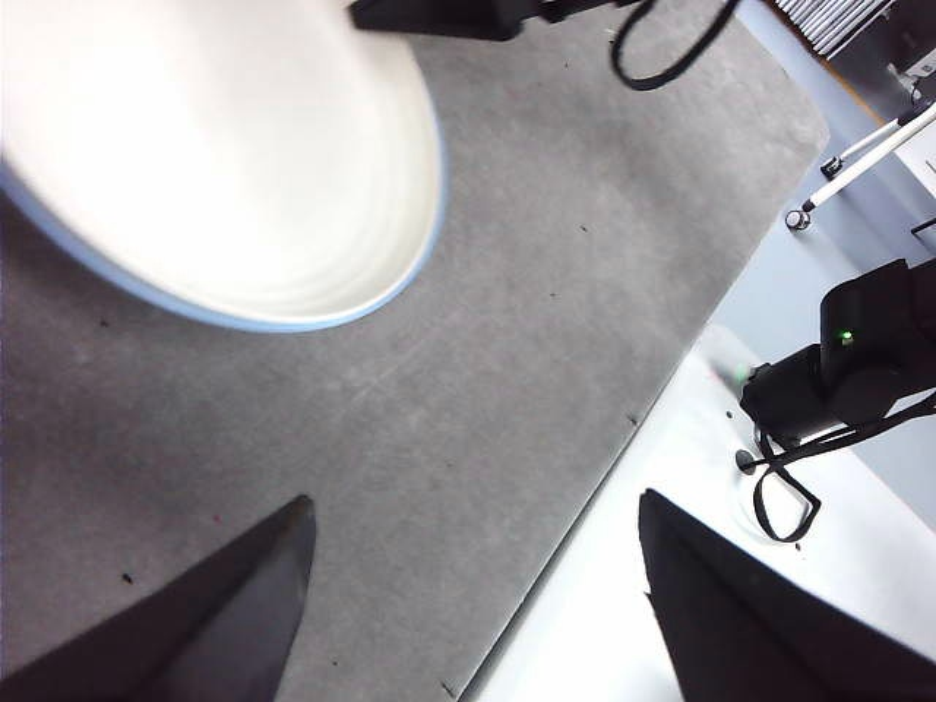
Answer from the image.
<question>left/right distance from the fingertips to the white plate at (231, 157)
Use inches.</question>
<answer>4.3 inches left</answer>
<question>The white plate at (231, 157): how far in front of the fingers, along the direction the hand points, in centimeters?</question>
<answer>19.6 centimeters</answer>
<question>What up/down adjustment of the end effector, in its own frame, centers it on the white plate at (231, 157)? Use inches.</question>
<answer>1.9 inches up</answer>
